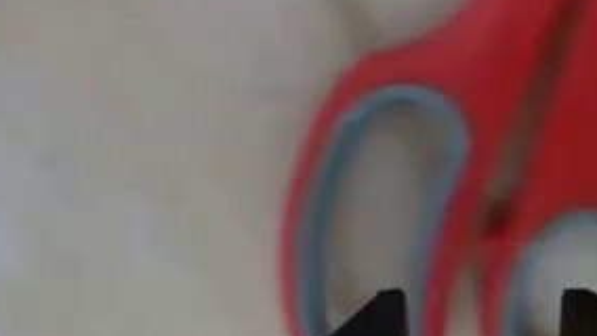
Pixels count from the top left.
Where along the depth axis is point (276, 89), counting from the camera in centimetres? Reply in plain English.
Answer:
Maybe 13 centimetres.
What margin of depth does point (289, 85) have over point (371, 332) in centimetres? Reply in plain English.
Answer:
About 4 centimetres.
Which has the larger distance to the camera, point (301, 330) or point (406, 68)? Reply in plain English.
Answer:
My answer is point (301, 330).
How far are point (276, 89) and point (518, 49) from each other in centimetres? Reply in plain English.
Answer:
Around 5 centimetres, point to point.
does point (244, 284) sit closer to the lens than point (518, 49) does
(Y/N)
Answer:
N
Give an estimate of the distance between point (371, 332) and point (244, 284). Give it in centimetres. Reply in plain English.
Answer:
About 7 centimetres, straight-line.
